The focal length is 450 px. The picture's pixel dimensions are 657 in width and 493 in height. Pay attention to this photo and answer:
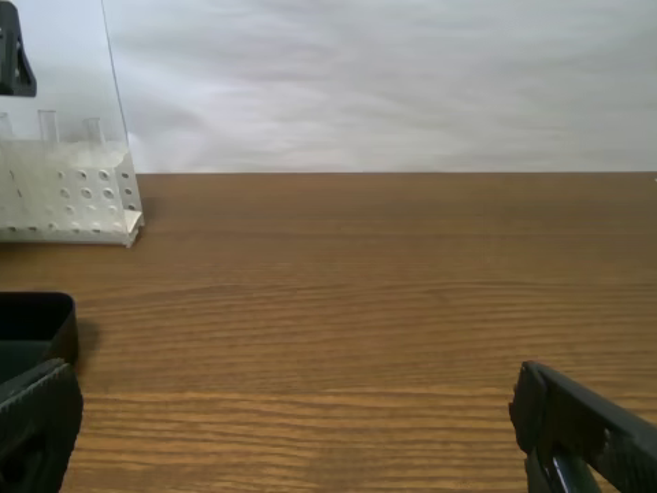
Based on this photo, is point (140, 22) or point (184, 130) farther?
point (184, 130)

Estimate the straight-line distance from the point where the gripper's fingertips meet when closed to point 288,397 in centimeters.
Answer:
21.8

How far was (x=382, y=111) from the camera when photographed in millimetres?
595

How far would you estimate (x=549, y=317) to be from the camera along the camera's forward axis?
39.1cm

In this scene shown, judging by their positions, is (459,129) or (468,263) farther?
(459,129)

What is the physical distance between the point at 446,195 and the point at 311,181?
17.8 cm

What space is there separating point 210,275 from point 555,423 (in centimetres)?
36.9

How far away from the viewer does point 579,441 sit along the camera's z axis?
0.243ft

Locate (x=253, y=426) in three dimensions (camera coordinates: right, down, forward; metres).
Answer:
(-0.048, 0.115, 0.281)

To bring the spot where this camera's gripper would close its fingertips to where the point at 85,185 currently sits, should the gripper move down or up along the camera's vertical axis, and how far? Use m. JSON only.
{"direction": "up", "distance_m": 0.090}

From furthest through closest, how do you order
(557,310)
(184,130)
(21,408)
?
(184,130) → (557,310) → (21,408)

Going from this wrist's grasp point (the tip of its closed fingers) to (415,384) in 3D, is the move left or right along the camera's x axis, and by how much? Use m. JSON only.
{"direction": "right", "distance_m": 0.067}

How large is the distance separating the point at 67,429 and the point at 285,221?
0.432 meters

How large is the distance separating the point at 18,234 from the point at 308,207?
321mm

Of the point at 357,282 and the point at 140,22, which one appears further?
the point at 140,22

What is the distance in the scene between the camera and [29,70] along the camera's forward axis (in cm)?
35.6

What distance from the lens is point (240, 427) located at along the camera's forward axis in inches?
11.00

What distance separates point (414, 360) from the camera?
33.9cm

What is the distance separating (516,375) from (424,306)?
0.303ft

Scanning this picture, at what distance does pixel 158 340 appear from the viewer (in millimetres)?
340

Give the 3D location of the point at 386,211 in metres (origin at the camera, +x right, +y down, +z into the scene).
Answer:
(0.069, -0.042, 0.543)

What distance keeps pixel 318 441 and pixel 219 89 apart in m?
0.449

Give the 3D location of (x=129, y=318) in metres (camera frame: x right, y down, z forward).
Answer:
(-0.166, 0.060, 0.360)

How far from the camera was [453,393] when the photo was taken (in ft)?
1.032

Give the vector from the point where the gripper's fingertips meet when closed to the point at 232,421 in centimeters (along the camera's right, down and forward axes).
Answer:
(-5.6, 8.3, 18.7)

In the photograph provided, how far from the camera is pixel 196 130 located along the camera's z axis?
585 mm

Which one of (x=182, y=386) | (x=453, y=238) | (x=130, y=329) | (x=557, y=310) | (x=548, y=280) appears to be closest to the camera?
(x=182, y=386)
